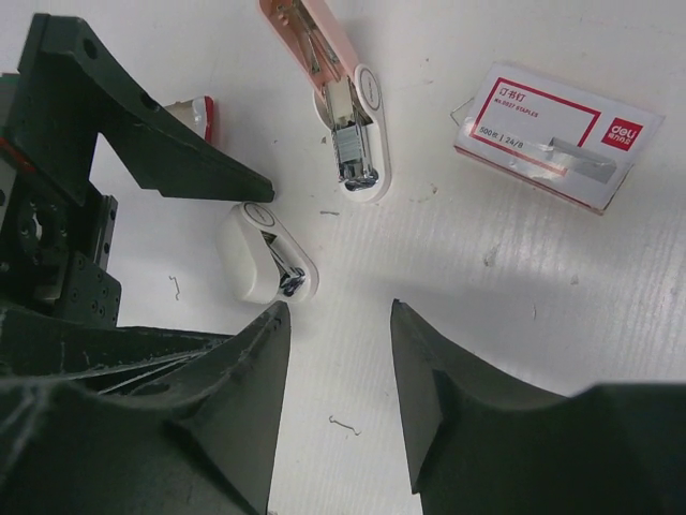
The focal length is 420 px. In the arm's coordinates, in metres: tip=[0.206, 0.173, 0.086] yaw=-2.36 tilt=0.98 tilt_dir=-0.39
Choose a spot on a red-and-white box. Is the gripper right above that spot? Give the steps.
Red-and-white box: pixel (570, 140)
Spot straight below the gripper: (414, 294)
Offset right in the image: about 0.070 m
Offset up in the image: about 0.065 m
Image right, in the arm's axes = (cos(yaw), sin(yaw)) = (cos(-2.36), sin(-2.36)) = (-0.710, -0.704)
Image up, in the arm's axes = (-sin(yaw), cos(yaw)) = (0.704, -0.710)
Move = offset right * image right + offset up * image up = 0.070 * (-0.710, -0.704) + 0.065 * (0.704, -0.710) = (-0.004, -0.095) m
New position = tip + move = (0.206, 0.173) + (-0.004, -0.095) = (0.202, 0.078) m
Distance to move = sqrt((-0.004)^2 + (-0.095)^2) = 0.095 m
Lined up (within 0.02 m)? 0.095 >= 0.02, so no
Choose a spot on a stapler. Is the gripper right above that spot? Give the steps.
Stapler: pixel (348, 102)
Spot straight below the gripper: (414, 294)
Offset right in the image: about -0.027 m
Offset up in the image: about 0.095 m
Image right, in the arm's axes = (cos(yaw), sin(yaw)) = (cos(-2.36), sin(-2.36)) = (-0.710, -0.704)
Image up, in the arm's axes = (-sin(yaw), cos(yaw)) = (0.704, -0.710)
Move = offset right * image right + offset up * image up = -0.027 * (-0.710, -0.704) + 0.095 * (0.704, -0.710) = (0.086, -0.048) m
New position = tip + move = (0.206, 0.173) + (0.086, -0.048) = (0.292, 0.125) m
Distance to move = sqrt(0.086^2 + (-0.048)^2) = 0.098 m
Lined up (within 0.02 m)? 0.098 >= 0.02, so no
